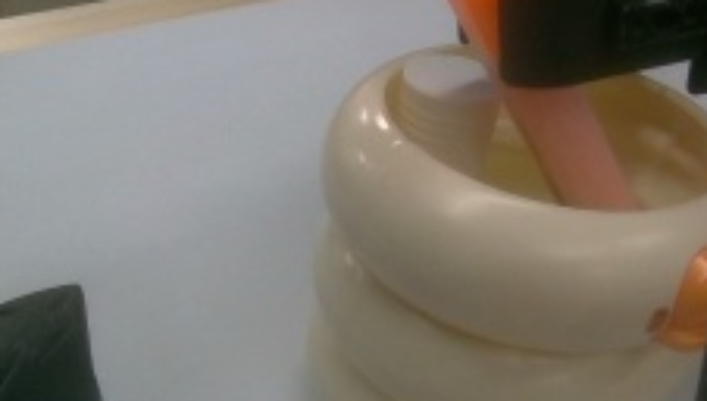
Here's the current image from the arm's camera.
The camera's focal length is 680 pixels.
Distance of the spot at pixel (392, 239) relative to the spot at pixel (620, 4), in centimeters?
My estimate is 6.1 centimeters.
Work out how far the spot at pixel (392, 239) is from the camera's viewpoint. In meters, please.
I'd estimate 0.143 meters.
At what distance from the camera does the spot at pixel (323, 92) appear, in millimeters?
It's roughly 376 millimeters from the lens.
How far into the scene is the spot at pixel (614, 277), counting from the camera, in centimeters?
The depth is 12.8 centimeters.
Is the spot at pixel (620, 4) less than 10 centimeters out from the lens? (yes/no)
no
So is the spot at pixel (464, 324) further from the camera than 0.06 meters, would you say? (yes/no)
yes
